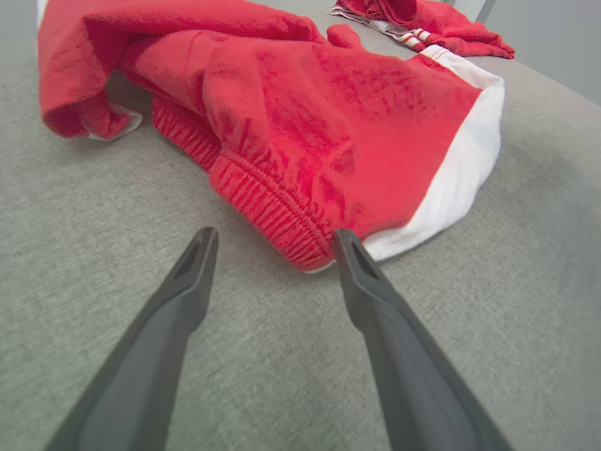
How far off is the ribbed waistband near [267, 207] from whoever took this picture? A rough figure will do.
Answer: 0.11 m
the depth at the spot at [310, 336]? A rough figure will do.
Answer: 0.12 m
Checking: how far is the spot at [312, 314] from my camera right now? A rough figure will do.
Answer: 0.12 m
